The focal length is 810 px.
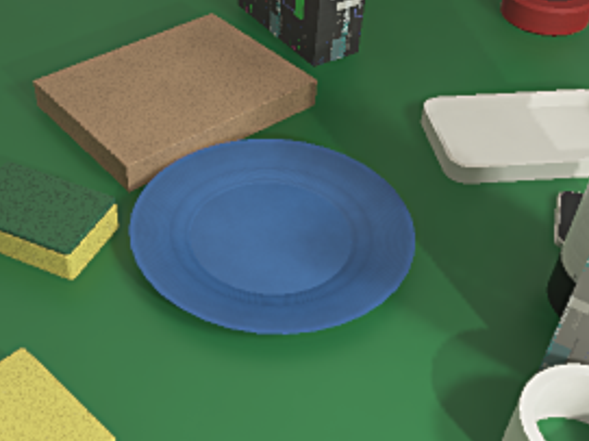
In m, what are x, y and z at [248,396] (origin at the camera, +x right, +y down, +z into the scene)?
(-0.033, 0.125, 0.574)

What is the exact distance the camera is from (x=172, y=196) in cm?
70.9

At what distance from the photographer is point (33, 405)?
0.514 m

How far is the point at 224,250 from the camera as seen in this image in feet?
2.213

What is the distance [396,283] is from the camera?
64.4 cm

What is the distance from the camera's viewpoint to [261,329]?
599 millimetres

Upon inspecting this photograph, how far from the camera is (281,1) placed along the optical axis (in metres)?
0.909

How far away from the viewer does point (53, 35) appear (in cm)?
92.2

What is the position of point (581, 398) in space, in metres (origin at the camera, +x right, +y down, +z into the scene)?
(0.190, 0.120, 0.568)

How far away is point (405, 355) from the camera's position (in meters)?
0.613

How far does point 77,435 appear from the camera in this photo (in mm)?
501
